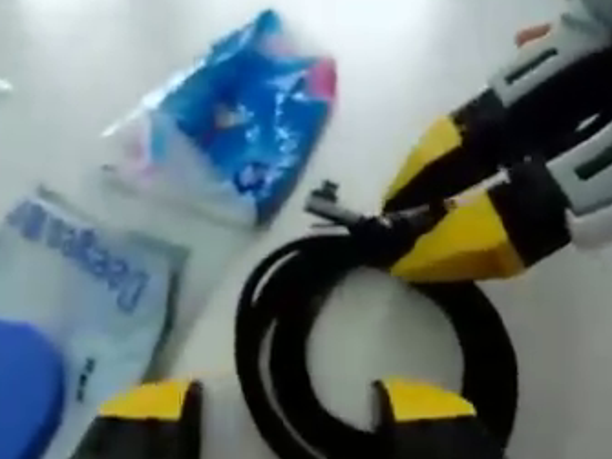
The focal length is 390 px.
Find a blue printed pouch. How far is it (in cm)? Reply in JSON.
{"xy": [223, 130], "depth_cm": 18.7}
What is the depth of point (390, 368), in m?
0.131
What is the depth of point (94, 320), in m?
0.126
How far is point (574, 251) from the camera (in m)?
0.168
